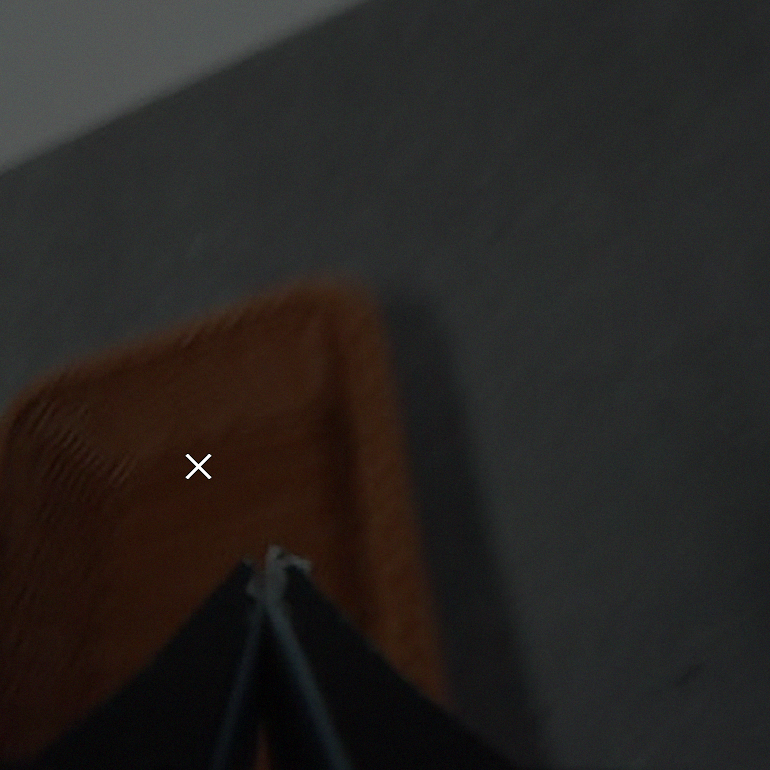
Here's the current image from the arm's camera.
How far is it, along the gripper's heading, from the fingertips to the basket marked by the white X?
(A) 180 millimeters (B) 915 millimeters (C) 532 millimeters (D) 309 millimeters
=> D
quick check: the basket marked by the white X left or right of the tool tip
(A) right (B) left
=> B
